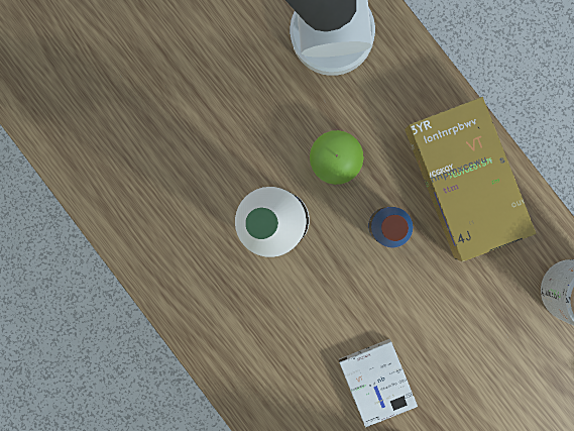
How far is the bottle at pixel (390,226) from me, looking through this camera? A rough figure will do. 945mm
Camera distance of the spot at (500,100)? A rough figure will do. 1780mm
Can you tell how far the box at pixel (469,180) is from the camera? A rough figure will do. 1010mm
The spot at (303,101) is how far from the camera? A rough figure will do. 1085mm
